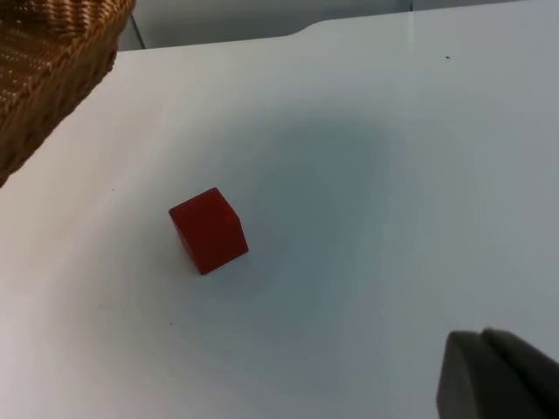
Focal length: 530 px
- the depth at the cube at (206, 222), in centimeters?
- Roughly 46 cm.
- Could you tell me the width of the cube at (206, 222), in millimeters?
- I'd put it at 54 mm.
